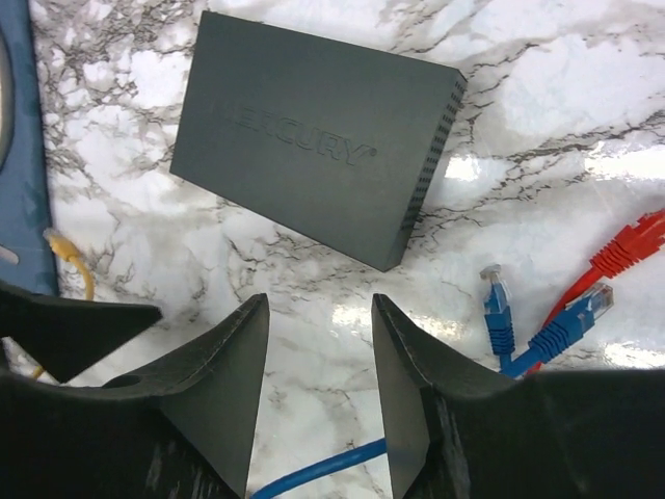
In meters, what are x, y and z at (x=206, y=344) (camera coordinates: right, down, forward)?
(-0.031, 0.022, 0.099)

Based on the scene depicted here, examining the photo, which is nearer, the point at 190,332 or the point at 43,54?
the point at 190,332

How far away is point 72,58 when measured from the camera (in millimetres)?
334

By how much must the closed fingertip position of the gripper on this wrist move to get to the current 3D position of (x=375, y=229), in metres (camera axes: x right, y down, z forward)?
(0.026, -0.031, 0.053)

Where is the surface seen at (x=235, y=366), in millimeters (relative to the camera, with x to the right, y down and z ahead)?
(-25, 29, 101)

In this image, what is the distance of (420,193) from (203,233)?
0.162 metres

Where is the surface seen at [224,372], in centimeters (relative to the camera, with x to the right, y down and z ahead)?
(-2.5, 2.7, 9.2)

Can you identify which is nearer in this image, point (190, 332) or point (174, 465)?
point (174, 465)

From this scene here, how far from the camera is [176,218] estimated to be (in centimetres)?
30.0

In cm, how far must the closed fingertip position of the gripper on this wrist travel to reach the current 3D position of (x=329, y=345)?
11.0

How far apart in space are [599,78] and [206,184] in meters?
0.209

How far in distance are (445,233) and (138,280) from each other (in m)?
0.247

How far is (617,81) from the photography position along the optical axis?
0.171 m

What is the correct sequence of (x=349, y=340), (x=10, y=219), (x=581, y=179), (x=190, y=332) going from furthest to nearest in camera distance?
(x=10, y=219) > (x=190, y=332) > (x=349, y=340) > (x=581, y=179)

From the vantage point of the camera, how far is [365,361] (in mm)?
242

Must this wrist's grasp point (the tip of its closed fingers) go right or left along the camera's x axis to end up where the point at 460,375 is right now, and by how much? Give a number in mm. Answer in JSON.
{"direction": "right", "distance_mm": 30}

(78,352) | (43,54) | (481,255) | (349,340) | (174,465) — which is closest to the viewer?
(174,465)

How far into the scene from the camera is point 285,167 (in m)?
0.222

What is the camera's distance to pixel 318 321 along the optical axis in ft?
0.833

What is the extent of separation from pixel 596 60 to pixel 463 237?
95mm

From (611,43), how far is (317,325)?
20.4cm

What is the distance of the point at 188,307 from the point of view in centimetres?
30.5

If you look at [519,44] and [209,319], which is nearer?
[519,44]

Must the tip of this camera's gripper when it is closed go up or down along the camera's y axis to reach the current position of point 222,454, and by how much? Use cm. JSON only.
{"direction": "down", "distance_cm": 2.6}

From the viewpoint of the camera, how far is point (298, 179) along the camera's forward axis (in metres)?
0.218

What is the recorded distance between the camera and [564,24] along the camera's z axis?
17.8 centimetres

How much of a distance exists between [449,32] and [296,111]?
0.085 meters
